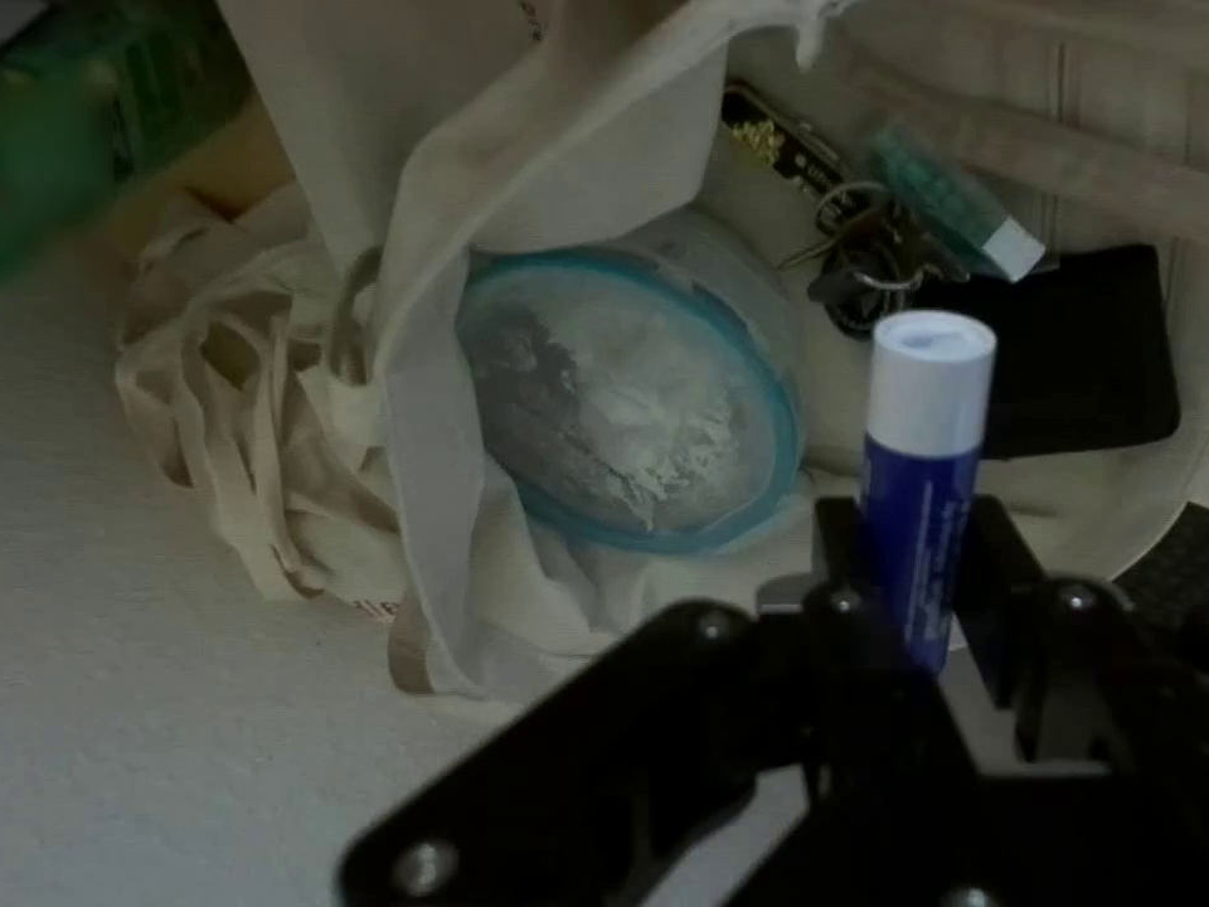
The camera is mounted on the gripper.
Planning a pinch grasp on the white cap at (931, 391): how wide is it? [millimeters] 18 millimeters.
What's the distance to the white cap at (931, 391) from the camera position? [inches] 5.4 inches.
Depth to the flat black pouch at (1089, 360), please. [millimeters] 367 millimeters.
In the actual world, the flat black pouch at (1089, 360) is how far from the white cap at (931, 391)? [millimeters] 255 millimeters.
